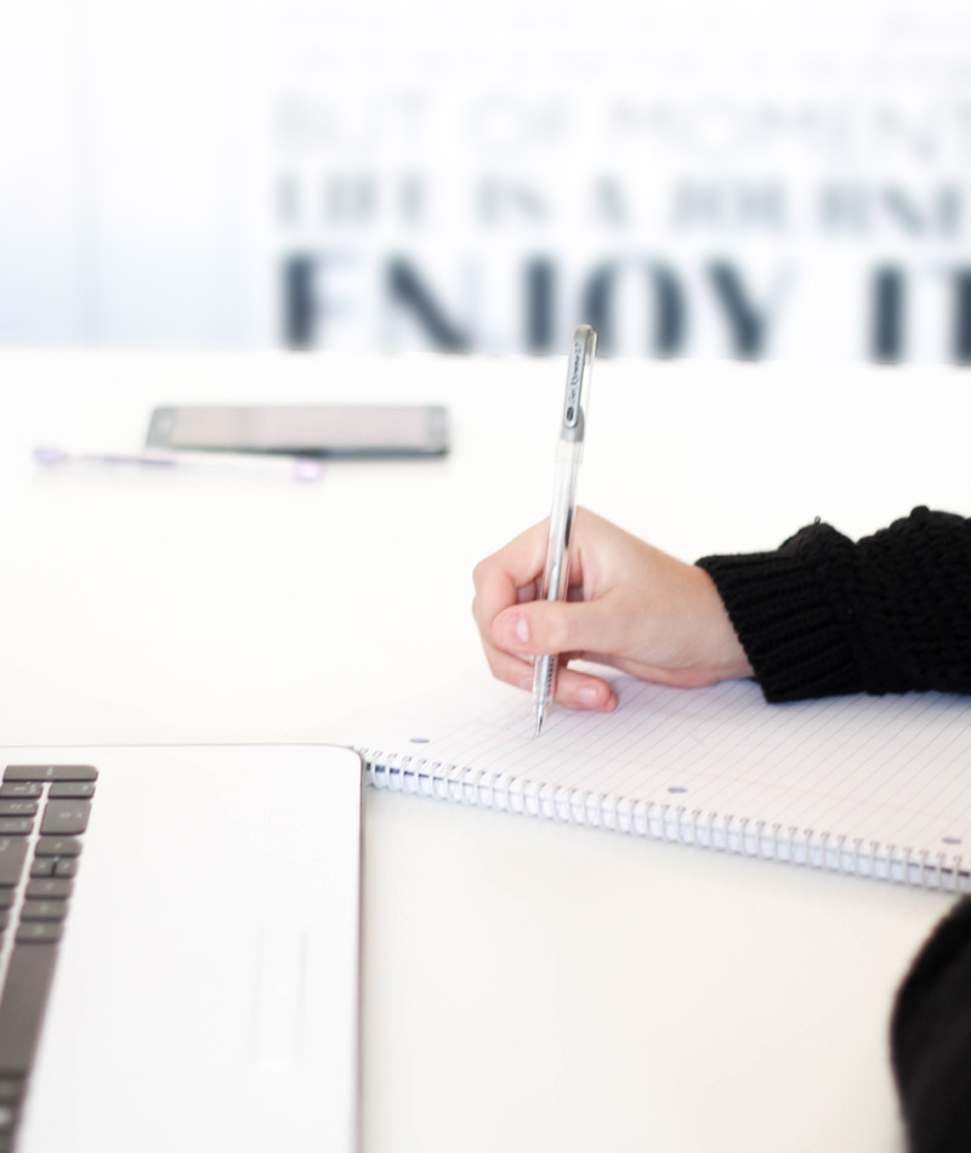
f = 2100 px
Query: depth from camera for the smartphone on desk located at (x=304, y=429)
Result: 101.3 cm
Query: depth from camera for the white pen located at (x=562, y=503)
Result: 70.2 cm
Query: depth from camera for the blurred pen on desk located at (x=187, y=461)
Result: 97.0 cm
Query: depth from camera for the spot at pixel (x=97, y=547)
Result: 86.6 cm
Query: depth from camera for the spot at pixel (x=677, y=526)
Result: 89.8 cm
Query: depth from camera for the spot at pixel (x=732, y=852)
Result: 64.4 cm
